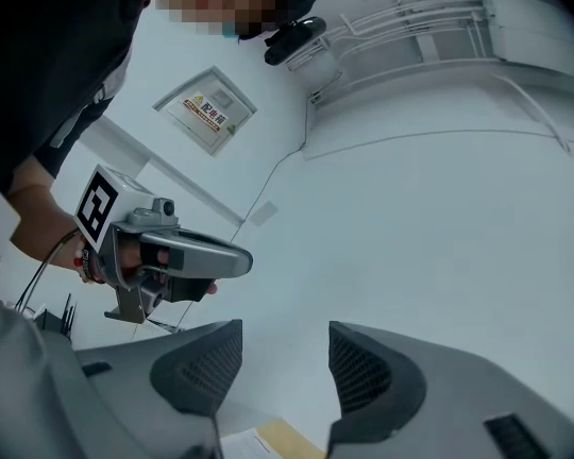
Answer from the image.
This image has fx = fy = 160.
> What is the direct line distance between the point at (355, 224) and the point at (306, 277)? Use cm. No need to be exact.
31 cm
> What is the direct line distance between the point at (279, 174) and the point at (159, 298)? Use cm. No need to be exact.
113 cm
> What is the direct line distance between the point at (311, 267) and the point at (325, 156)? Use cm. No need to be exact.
83 cm
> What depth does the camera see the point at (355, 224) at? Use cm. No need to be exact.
65 cm
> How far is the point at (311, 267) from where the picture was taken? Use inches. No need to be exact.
26 in
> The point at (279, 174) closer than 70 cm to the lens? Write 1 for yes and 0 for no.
0
